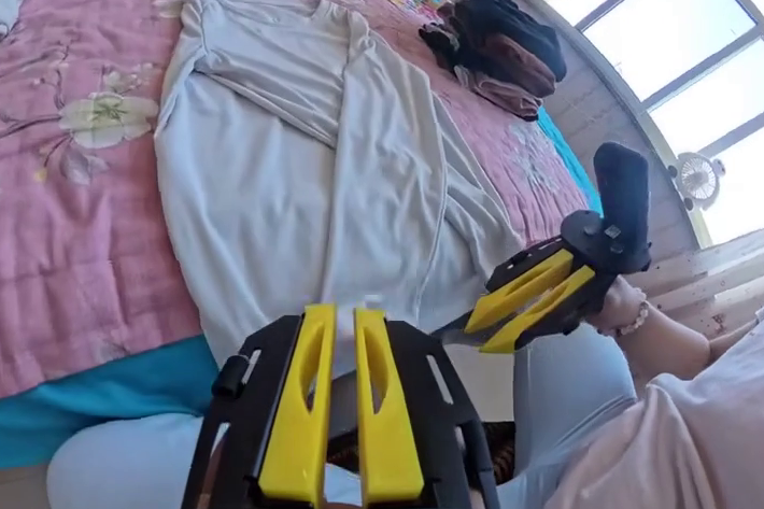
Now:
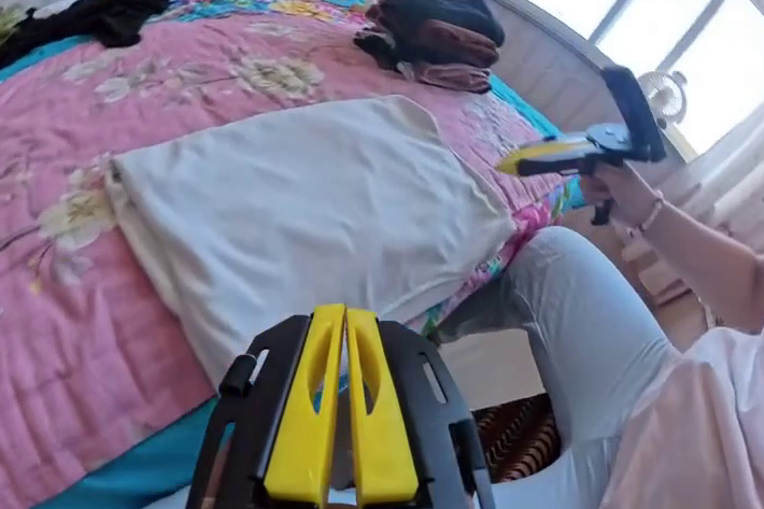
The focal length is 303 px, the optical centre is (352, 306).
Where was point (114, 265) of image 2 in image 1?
[128, 174]
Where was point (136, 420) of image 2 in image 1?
[109, 338]
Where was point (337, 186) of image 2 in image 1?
[368, 162]
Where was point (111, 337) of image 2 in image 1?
[105, 246]
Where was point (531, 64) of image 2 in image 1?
[581, 108]
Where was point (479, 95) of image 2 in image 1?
[525, 121]
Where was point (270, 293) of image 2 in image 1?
[277, 245]
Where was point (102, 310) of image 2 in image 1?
[104, 217]
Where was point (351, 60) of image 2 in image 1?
[411, 48]
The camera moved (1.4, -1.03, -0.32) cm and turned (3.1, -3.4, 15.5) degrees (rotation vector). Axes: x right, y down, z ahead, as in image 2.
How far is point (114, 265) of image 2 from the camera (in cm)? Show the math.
In image 1: (128, 174)
Lens distortion: too large to triangulate
Depth ≈ 24.0 cm
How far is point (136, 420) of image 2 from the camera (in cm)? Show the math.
In image 1: (109, 338)
Lens distortion: too large to triangulate
Depth ≈ 20.8 cm
